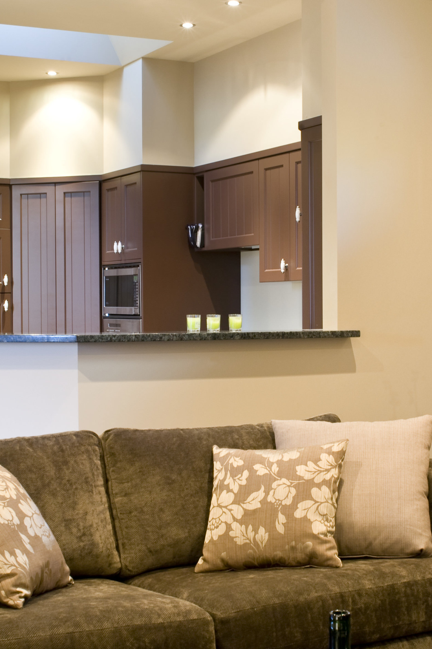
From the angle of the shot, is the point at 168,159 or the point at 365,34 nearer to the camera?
the point at 365,34

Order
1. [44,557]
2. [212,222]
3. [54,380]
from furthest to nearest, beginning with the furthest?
[212,222] → [54,380] → [44,557]

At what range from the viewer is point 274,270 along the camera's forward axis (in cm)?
592

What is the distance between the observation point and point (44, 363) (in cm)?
392

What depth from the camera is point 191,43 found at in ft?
20.7

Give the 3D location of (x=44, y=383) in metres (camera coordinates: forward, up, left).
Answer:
(3.93, -0.23, 0.66)

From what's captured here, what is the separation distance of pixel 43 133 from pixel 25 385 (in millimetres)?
3883

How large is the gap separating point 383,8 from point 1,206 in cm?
374

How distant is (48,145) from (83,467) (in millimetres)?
4746

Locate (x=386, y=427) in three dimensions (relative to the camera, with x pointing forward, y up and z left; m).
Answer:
(3.27, -0.33, -0.55)

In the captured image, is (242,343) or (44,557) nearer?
(44,557)

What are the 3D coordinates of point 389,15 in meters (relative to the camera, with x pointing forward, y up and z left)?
(4.68, 1.41, -0.79)

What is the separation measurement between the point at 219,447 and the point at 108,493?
38 cm

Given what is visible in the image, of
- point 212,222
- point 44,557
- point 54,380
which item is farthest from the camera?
point 212,222

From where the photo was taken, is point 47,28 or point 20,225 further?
point 20,225

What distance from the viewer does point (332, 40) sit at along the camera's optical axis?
4587 millimetres

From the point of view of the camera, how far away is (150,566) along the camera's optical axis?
3020 mm

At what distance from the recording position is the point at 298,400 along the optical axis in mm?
4424

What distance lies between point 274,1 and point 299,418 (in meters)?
2.30

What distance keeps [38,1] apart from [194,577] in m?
3.38

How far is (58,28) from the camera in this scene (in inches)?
224

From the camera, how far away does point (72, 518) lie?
2940mm

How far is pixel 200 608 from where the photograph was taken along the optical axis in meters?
2.59
